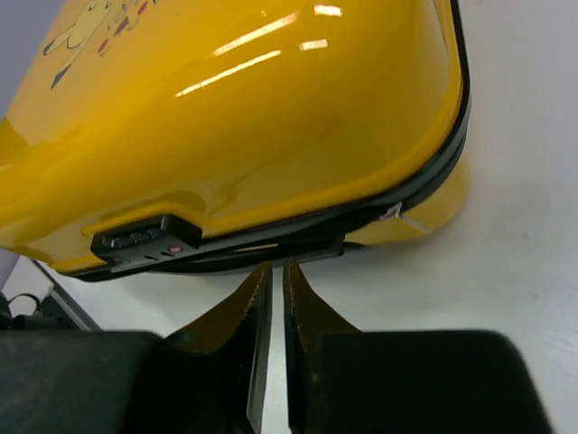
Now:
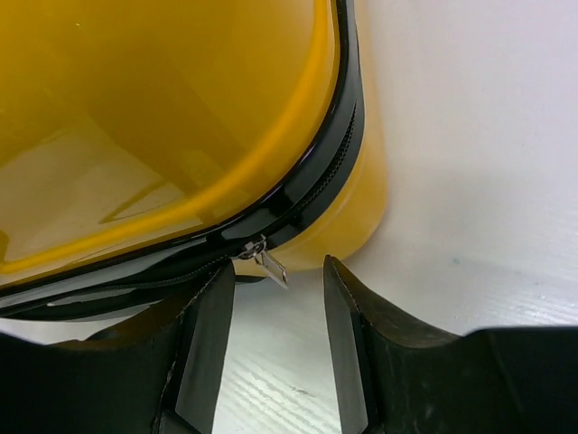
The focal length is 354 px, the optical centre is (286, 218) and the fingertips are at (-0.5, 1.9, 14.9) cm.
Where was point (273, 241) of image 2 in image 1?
[407, 205]
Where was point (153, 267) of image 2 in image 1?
[317, 224]
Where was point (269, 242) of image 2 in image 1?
[404, 206]
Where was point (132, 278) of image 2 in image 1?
[299, 232]
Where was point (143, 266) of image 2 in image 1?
[310, 223]
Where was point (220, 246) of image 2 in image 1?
[373, 209]
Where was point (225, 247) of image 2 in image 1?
[376, 210]
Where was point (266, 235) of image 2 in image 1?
[403, 202]
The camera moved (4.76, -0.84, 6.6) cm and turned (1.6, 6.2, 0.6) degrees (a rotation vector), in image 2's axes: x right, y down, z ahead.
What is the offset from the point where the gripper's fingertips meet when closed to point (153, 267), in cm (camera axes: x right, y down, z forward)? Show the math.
Same point in image 1: (317, 224)
Lens distortion: small
With the camera's turn undone = (317, 224) rotated by (-1.6, -6.2, -0.6) degrees = (279, 234)
Disparity in x = 279 - 153 = 126 px
Pixels from centre = 279 - 286 = -7 px
Depth = (focal length * move right - pixels from centre * move ahead) / disparity = (354 * 4.76 - (-7) * 6.6) / 126 = (1685.04 - (-46.2)) / 126 = 1731.24 / 126 = 13.7 cm
Right of the camera = (x - centre x) * depth / focal length = (153 - 286) * 13.7 / 354 = -5.1 cm
Down from the camera = (y - centre y) * depth / focal length = (267 - 218) * 13.7 / 354 = 1.9 cm
Offset = (right, down, depth) - fingertips = (-5.1, 1.9, 13.7) - (-0.5, 1.9, 14.9) = (-4.6, 0.0, -1.2) cm
Between the fingers? maybe
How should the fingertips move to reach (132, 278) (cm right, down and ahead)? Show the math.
Same point in image 1: (299, 232)
Lens distortion: small
With the camera's turn undone = (299, 232) rotated by (-1.6, -6.2, -0.6) degrees = (261, 242)
Disparity in x = 261 - 132 = 129 px
Pixels from centre = 261 - 286 = -25 px
Depth = (focal length * move right - pixels from centre * move ahead) / disparity = (354 * 4.76 - (-25) * 6.6) / 129 = (1685.04 - (-165)) / 129 = 1850.04 / 129 = 14.3 cm
Right of the camera = (x - centre x) * depth / focal length = (132 - 286) * 14.3 / 354 = -6.2 cm
Down from the camera = (y - centre y) * depth / focal length = (278 - 218) * 14.3 / 354 = 2.4 cm
Offset = (right, down, depth) - fingertips = (-6.2, 2.4, 14.3) - (-0.5, 1.9, 14.9) = (-5.7, 0.5, -0.6) cm
Between the fingers? no
